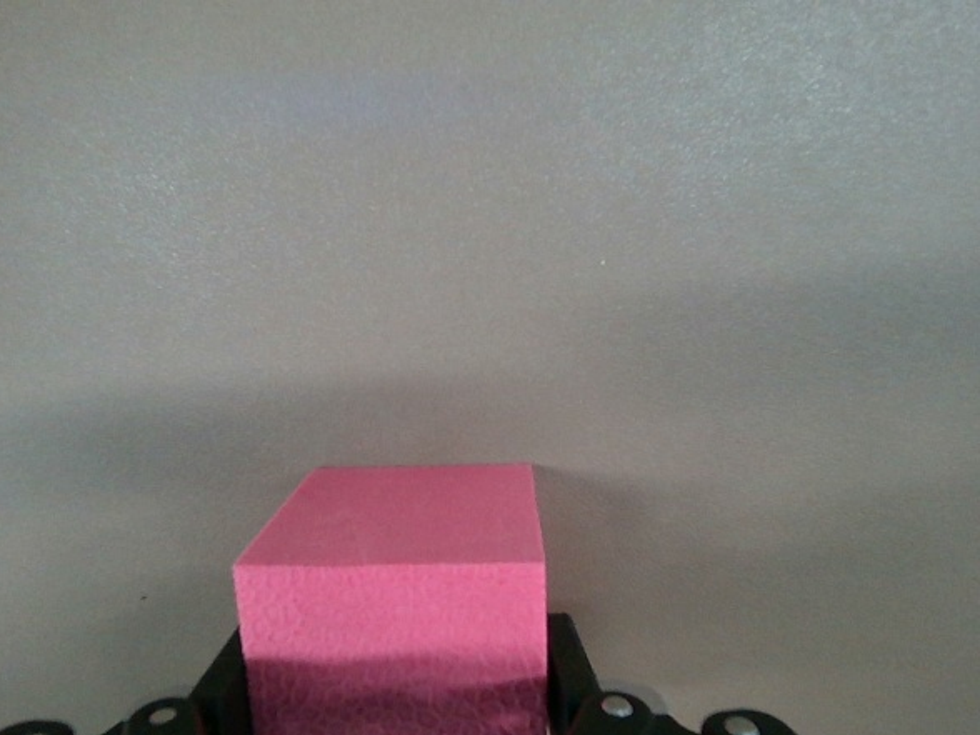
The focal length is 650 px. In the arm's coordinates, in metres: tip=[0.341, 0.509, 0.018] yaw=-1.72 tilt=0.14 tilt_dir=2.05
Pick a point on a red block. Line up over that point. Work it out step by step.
Red block: pixel (394, 659)
Spot straight below the gripper: (408, 637)
Gap right in the image ≈ 0.004 m
Gap up in the image ≈ 0.017 m (as if seen from straight overhead; perspective puts the point's pixel below the landing spot)
Image right, in the arm's axes = (cos(yaw), sin(yaw)) = (cos(-1.72), sin(-1.72)) = (-0.149, -0.989)
Image up, in the arm's axes = (-sin(yaw), cos(yaw)) = (0.989, -0.149)
Move = gap right × image right + gap up × image up = 0.004 × (-0.149, -0.989) + 0.017 × (0.989, -0.149) = (0.016, -0.006) m
Goal = tip + move = (0.341, 0.509) + (0.016, -0.006) = (0.357, 0.503) m
Distance to move = √(0.016² + (-0.006)²) = 0.017 m
Lined up before the move (within 0.02 m)? 0.017 < 0.02, so yes
